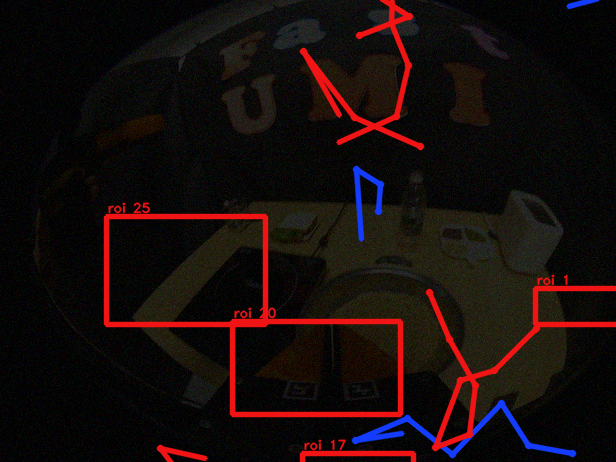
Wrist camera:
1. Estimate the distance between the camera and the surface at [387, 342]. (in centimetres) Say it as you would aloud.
twenty-six centimetres
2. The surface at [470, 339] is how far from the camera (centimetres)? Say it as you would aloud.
twenty-three centimetres
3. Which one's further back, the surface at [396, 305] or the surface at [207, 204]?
the surface at [207, 204]
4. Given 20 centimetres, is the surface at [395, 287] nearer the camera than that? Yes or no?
no
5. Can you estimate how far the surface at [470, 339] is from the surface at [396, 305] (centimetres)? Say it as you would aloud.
seventeen centimetres
